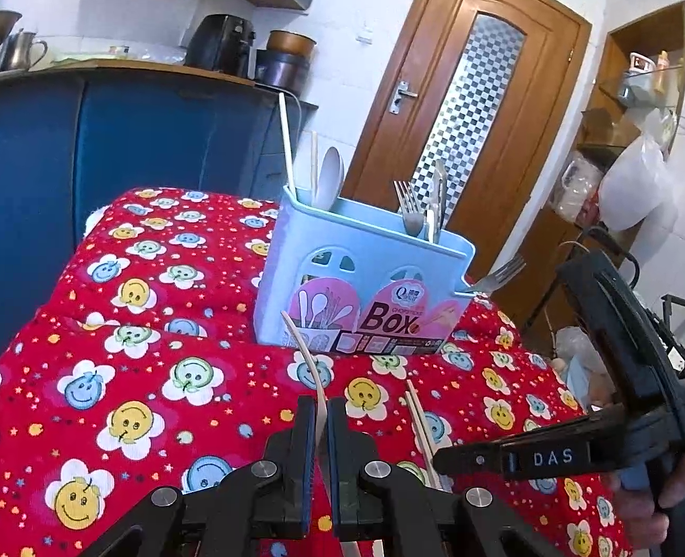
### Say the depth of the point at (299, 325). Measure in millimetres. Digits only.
236

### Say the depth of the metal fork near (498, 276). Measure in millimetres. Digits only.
286

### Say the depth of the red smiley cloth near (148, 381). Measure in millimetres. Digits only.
168

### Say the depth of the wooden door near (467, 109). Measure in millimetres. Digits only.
1330

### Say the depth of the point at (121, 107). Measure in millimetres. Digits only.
490

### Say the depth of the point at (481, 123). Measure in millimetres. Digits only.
1338

